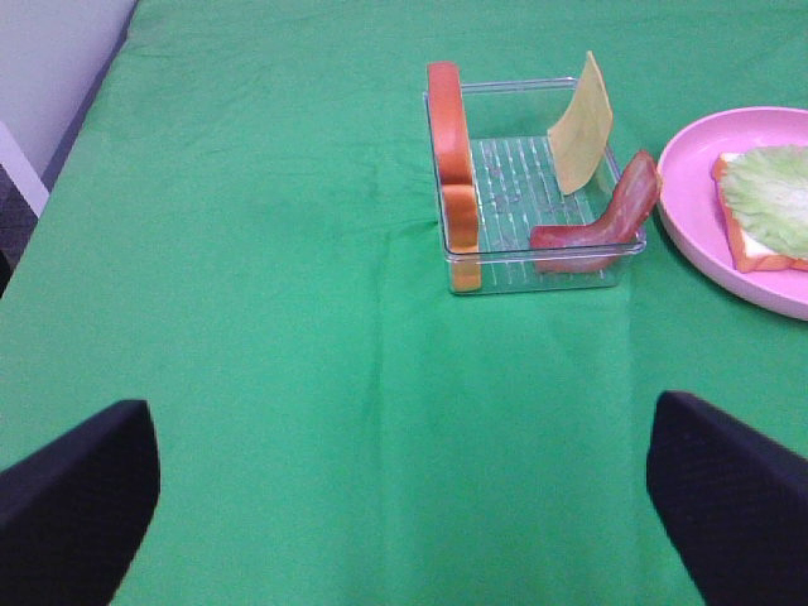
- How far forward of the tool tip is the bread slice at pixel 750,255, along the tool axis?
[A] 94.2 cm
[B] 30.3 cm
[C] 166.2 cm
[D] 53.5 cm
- B
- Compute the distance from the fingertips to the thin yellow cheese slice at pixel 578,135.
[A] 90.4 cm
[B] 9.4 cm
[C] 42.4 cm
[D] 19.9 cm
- C
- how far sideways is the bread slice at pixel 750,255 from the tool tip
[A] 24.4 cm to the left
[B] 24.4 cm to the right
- B
